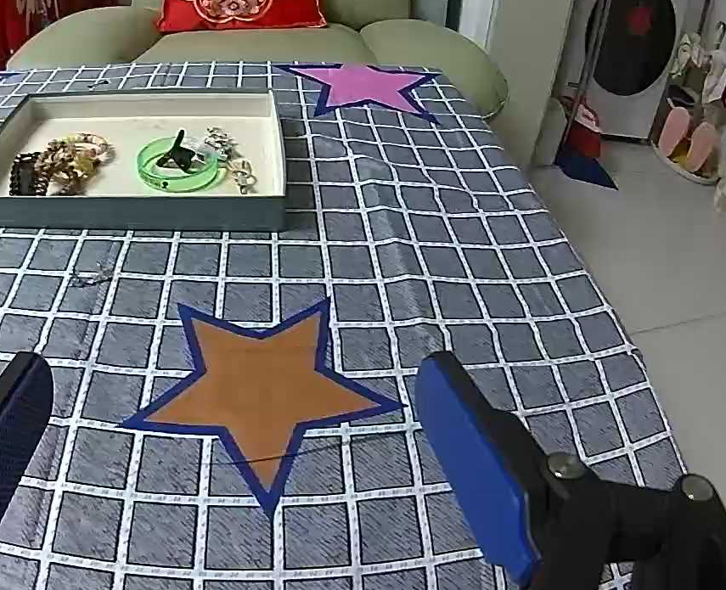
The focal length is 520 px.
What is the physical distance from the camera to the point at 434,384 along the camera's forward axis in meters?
0.115

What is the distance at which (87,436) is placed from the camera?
26.2 cm

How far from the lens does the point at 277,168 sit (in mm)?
465

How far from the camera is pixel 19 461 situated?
8.2cm

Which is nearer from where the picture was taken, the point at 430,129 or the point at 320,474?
the point at 320,474

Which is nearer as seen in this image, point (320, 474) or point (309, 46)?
point (320, 474)

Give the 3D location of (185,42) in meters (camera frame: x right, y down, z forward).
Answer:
(-0.374, -0.557, 1.005)

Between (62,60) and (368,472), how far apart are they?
91.9 cm

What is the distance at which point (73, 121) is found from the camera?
0.497m

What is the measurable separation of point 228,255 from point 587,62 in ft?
5.325

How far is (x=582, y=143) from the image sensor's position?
1.650m

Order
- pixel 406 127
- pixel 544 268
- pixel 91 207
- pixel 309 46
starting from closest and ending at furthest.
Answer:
pixel 91 207, pixel 544 268, pixel 406 127, pixel 309 46

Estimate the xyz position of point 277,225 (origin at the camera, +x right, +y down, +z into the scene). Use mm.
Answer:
(-69, -56, 415)

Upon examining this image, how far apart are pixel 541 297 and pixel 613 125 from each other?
1854 mm

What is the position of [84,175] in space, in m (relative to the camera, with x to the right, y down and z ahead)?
(-0.255, -0.108, 0.424)

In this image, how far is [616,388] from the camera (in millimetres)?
353

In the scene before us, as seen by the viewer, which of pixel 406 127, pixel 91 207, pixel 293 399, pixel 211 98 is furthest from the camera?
pixel 406 127

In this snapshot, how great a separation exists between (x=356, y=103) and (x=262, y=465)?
477 mm

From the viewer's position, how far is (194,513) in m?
0.251

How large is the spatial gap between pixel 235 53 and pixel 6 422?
1.047 meters

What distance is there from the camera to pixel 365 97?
63.4cm

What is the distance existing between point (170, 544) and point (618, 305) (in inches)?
53.88

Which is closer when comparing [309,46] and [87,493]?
[87,493]
